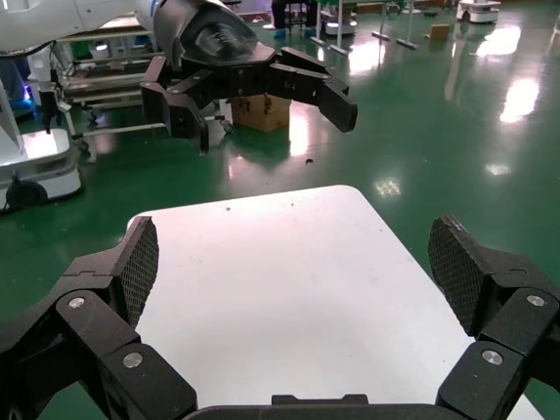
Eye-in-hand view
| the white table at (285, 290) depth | 0.7 m. |
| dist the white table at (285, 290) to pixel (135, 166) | 1.7 m. |
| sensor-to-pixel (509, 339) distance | 0.1 m. |
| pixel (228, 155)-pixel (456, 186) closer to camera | Pixel (456, 186). |
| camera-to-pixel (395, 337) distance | 0.7 m. |
